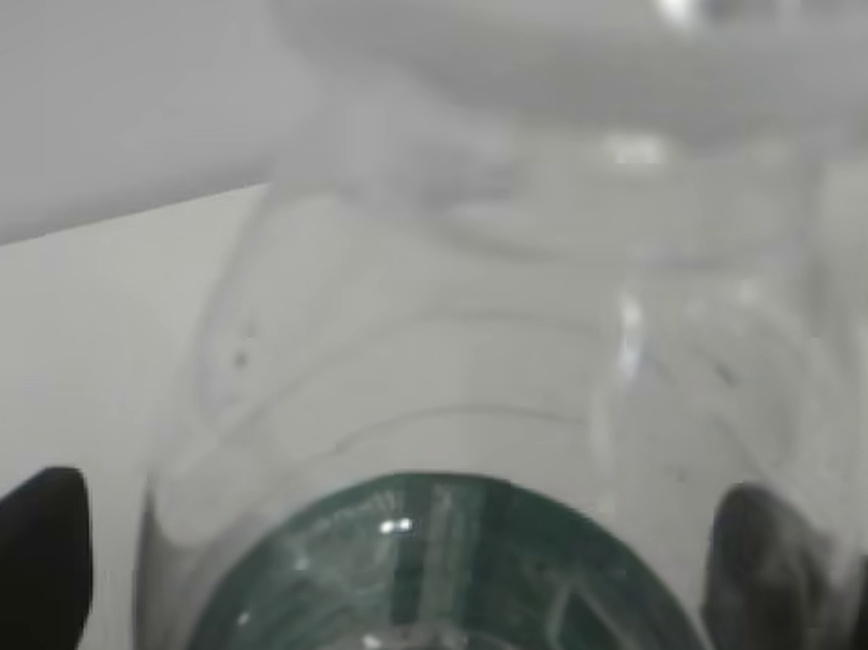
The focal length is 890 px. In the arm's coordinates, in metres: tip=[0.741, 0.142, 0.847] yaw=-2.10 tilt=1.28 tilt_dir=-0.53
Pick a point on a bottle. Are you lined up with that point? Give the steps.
Bottle: pixel (496, 354)
Going straight down, the gripper lands: below the picture
Offset right in the picture: about 0.026 m
Offset up in the picture: about 0.108 m
Picture right, in the arm's axes = (cos(yaw), sin(yaw)) = (cos(-2.10), sin(-2.10)) = (-0.505, -0.863)
Picture up, in the arm's axes = (-sin(yaw), cos(yaw)) = (0.863, -0.505)
Move = offset right * picture right + offset up * picture up = 0.026 * (-0.505, -0.863) + 0.108 * (0.863, -0.505) = (0.080, -0.077) m
Goal = tip + move = (0.741, 0.142) + (0.080, -0.077) = (0.821, 0.065) m
Distance to move = sqrt(0.080^2 + (-0.077)^2) = 0.111 m
Lined up (within 0.02 m)? 0.111 >= 0.02, so no
